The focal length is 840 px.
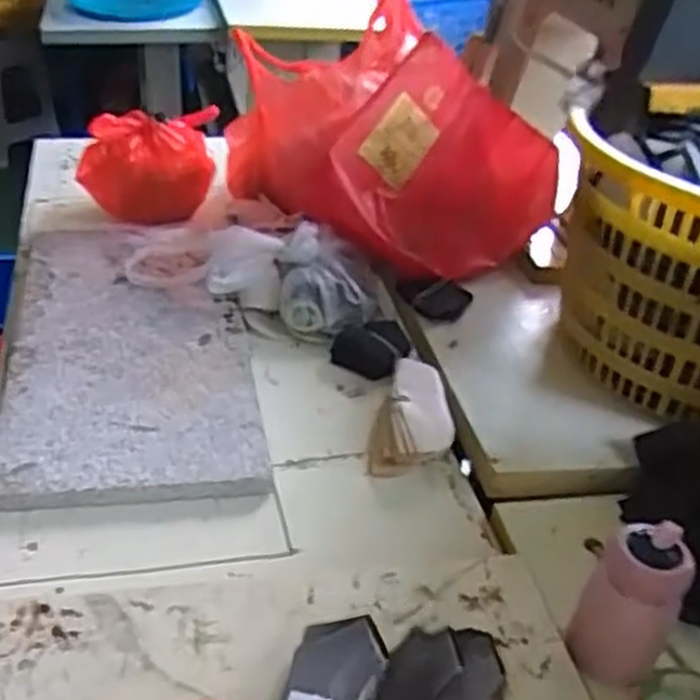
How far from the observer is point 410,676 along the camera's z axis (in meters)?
0.638

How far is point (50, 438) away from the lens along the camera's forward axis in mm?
913

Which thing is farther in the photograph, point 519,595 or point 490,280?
point 490,280

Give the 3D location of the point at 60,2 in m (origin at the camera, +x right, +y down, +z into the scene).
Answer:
(-0.888, -1.063, 2.547)

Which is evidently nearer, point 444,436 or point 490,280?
point 444,436

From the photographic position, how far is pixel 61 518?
0.849 metres

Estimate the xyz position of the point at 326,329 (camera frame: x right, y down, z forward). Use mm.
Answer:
(-32, -27, 1128)

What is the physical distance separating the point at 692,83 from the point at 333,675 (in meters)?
0.911

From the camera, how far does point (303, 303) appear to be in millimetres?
1142

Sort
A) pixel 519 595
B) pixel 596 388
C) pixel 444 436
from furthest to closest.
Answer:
pixel 596 388 → pixel 444 436 → pixel 519 595

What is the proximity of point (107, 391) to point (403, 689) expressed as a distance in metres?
0.527

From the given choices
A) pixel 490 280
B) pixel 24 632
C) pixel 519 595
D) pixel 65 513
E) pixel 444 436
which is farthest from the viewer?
pixel 490 280

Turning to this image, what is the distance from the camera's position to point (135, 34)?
2.436m

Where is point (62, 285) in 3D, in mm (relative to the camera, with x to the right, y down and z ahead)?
(-408, -92, 1176)

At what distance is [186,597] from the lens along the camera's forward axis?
2.411 feet

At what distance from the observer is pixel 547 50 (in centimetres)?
139.8

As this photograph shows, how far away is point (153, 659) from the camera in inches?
27.45

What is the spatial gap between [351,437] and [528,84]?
764 millimetres

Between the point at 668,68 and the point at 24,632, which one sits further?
the point at 668,68

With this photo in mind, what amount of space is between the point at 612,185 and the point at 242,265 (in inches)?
18.90

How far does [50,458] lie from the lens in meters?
0.890

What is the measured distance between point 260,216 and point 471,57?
19.72 inches

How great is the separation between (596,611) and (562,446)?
256 millimetres
